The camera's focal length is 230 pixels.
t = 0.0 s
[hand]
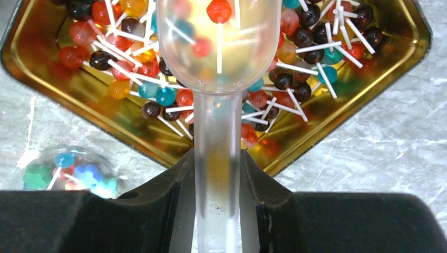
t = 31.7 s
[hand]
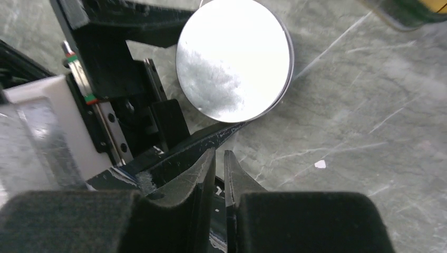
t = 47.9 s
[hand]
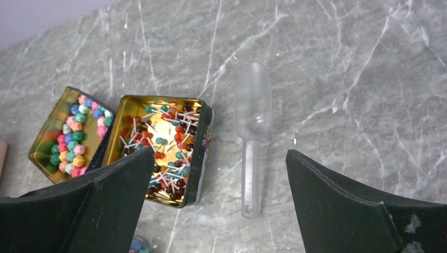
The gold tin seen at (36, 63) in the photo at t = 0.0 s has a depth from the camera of 130 millimeters.
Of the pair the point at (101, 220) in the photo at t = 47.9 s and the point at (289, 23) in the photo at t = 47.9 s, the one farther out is the point at (289, 23) in the photo at t = 47.9 s.
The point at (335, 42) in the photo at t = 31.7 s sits 187 millimeters from the camera.
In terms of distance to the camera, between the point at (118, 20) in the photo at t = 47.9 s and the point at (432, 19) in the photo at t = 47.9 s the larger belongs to the point at (118, 20) in the photo at t = 47.9 s.
